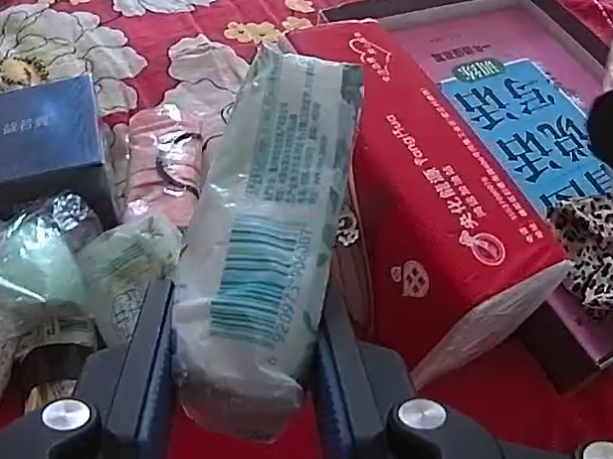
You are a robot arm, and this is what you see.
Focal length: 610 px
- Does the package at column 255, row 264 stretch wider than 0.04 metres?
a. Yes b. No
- b. No
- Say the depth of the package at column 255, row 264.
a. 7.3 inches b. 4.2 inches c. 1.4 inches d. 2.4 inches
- b. 4.2 inches
